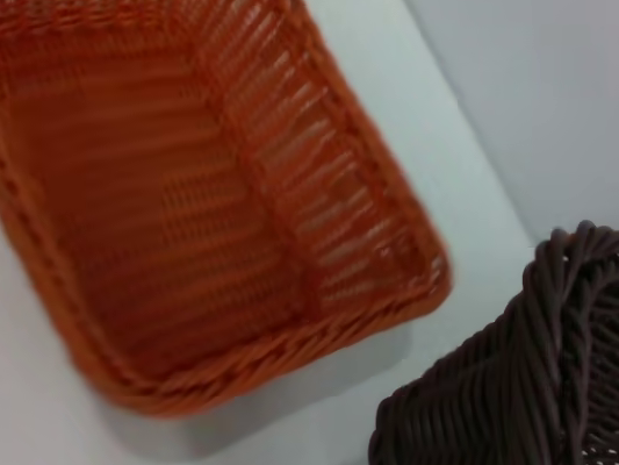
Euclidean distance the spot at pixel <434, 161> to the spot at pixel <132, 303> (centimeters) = 27.7
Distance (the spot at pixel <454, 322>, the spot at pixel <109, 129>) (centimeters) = 25.4
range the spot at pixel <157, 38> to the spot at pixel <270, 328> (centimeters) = 20.5
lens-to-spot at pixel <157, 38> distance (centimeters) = 45.9
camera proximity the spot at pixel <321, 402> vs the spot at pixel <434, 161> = spot at pixel <321, 402>
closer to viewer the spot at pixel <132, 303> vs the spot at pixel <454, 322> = spot at pixel <132, 303>
